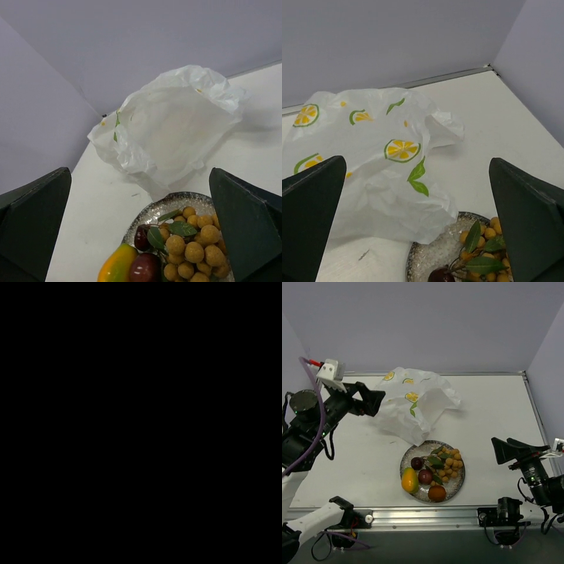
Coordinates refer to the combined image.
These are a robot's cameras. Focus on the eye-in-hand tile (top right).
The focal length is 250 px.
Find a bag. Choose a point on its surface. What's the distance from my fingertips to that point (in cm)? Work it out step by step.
Where the fingertips would meet: at (417, 161), depth ≈ 14.9 cm
Bag: at (378, 161), depth ≈ 41.1 cm
Forward = object depth - fingertip depth = 41.1 - 14.9 = 26.2 cm
Right of the fingertips ≈ -7.3 cm
Down from the fingertips ≈ 3.0 cm
Straight-line distance = √(forward² + right² + down²) = √(26.2² + (-7.3)² + 3.0²) = 27.4 cm
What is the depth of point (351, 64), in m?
0.670
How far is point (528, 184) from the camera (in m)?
0.096
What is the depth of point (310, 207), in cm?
10.7
